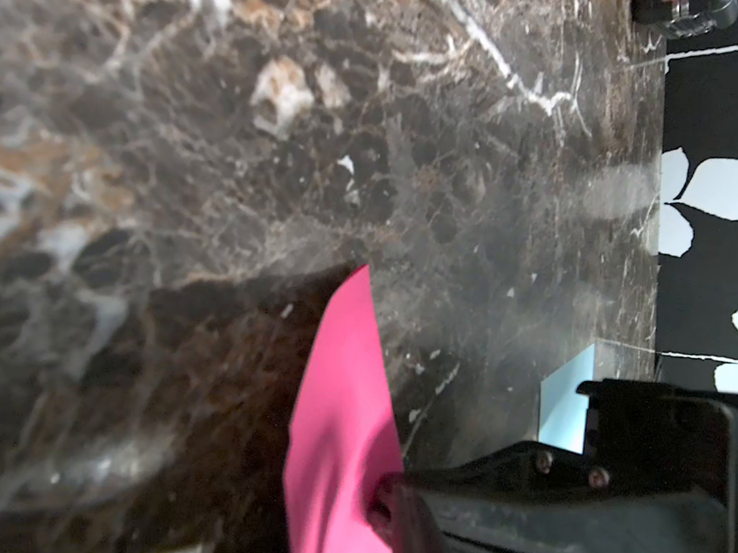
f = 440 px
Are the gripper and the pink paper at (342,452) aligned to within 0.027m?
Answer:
Yes
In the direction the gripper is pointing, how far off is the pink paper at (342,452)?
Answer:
0.6cm
